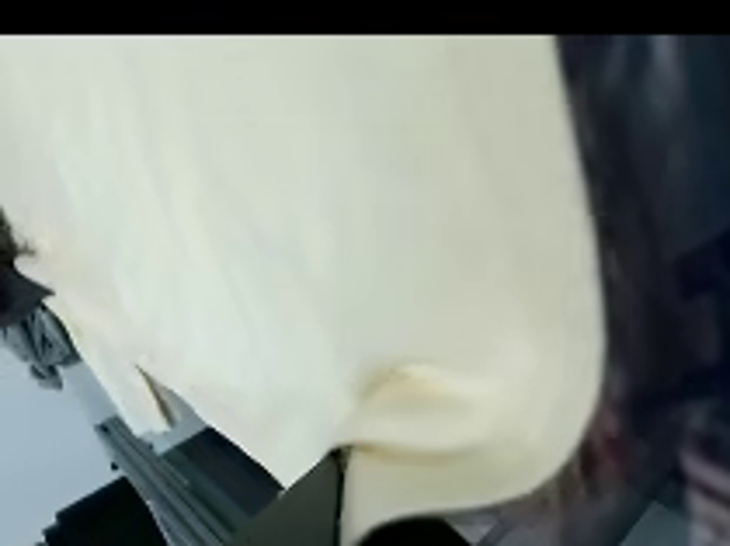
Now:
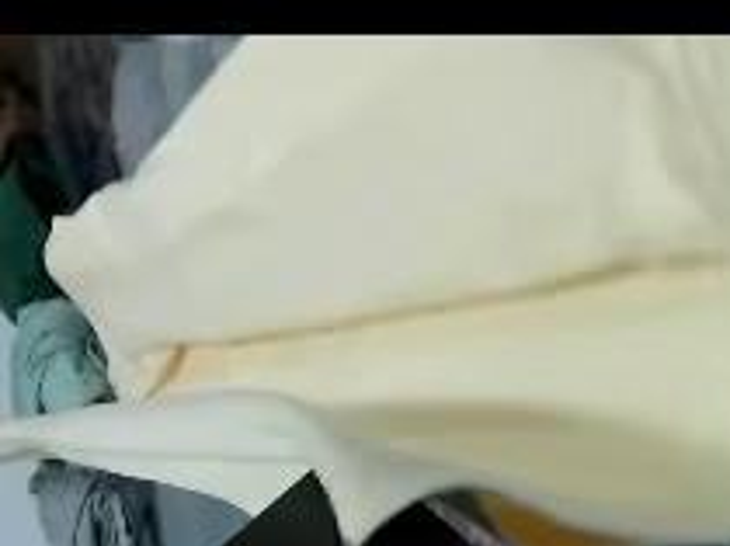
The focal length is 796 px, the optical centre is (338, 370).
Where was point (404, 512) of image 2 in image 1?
on the gripper
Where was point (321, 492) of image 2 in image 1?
on the gripper
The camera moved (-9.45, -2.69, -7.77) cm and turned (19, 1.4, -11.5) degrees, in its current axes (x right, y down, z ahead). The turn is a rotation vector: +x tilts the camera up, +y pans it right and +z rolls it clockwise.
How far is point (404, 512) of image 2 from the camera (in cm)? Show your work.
Match in image 1: it moves with the camera, so can't triangulate
Estimated depth ≈ 13.3 cm
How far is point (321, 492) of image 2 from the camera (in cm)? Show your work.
Match in image 1: it moves with the camera, so can't triangulate
Estimated depth ≈ 14.1 cm
